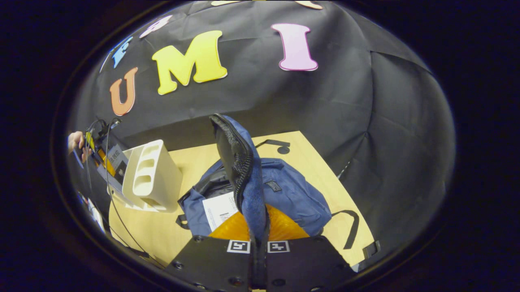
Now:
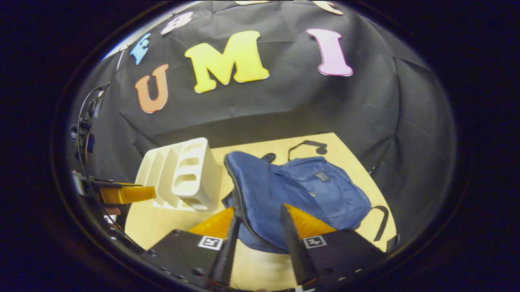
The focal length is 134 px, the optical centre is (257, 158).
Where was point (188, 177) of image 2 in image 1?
[145, 179]
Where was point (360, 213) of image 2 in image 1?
[318, 218]
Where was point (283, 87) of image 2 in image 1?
[242, 85]
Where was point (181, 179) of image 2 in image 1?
[140, 180]
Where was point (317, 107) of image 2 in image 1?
[278, 104]
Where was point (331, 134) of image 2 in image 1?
[296, 132]
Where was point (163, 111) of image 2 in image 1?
[130, 114]
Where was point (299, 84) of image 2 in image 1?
[258, 82]
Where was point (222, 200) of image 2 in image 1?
[178, 201]
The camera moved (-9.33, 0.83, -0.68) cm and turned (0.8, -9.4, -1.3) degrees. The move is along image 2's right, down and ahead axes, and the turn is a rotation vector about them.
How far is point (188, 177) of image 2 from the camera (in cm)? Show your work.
Match in image 1: (145, 179)
Lens distortion: too large to triangulate
Depth ≈ 37.4 cm
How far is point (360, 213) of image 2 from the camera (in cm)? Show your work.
Match in image 1: (318, 218)
Lens distortion: too large to triangulate
Depth ≈ 25.7 cm
